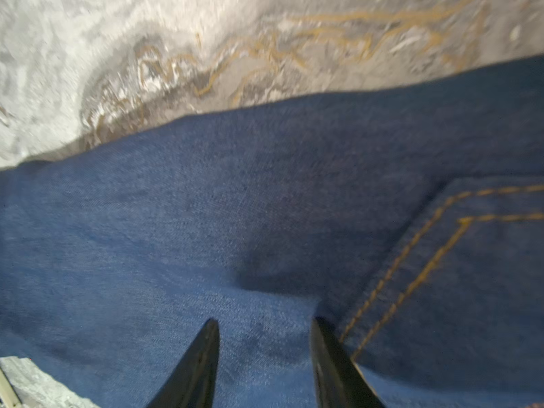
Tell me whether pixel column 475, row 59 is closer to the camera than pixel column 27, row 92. yes
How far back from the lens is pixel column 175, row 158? 0.113 m
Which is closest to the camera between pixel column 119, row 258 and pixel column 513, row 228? pixel column 513, row 228
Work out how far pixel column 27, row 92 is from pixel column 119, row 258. 0.126 m
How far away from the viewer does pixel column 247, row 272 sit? 0.110 m
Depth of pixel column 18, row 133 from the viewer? 0.163 m
